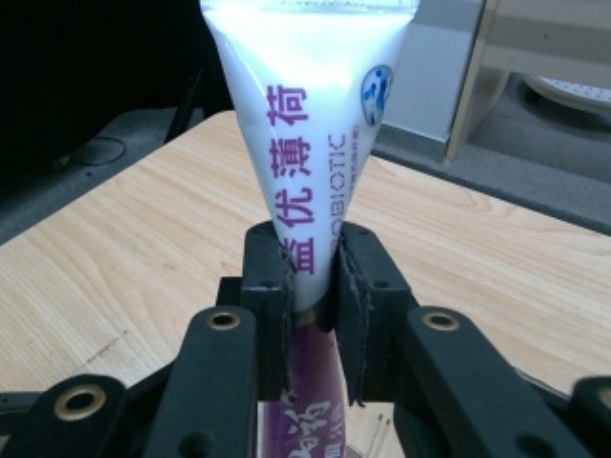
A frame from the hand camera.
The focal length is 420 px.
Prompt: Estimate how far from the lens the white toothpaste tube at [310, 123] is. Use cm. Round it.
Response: 8cm.

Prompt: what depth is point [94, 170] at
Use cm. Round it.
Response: It's 146cm away.

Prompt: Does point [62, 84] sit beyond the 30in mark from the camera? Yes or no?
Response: Yes.

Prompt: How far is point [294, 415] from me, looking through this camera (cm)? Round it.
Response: About 10cm.

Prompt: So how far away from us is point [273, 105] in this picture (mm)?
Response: 79mm from the camera.

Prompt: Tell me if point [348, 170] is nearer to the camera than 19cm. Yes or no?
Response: Yes.

